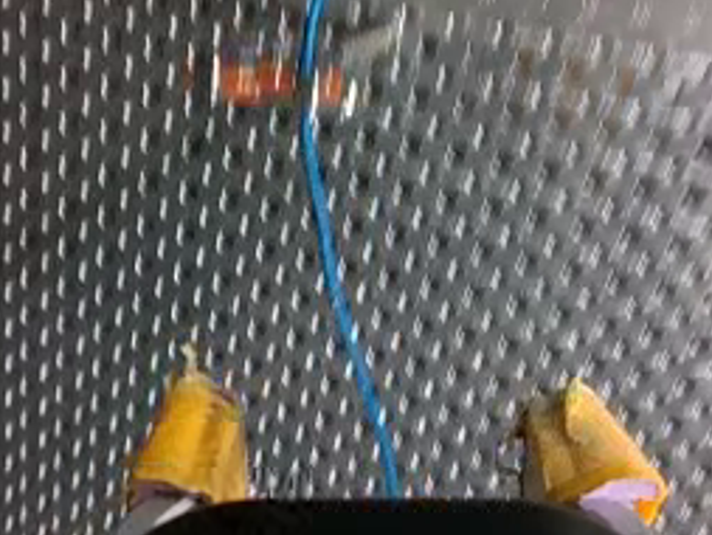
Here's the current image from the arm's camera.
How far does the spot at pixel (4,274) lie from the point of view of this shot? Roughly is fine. Roughly 17 in.
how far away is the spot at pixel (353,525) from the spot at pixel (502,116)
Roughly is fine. The distance is about 11 in.
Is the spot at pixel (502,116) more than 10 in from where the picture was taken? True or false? True
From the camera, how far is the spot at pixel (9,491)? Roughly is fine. Close to 19 in.
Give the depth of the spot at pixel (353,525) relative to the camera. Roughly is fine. I'd estimate 4 in.
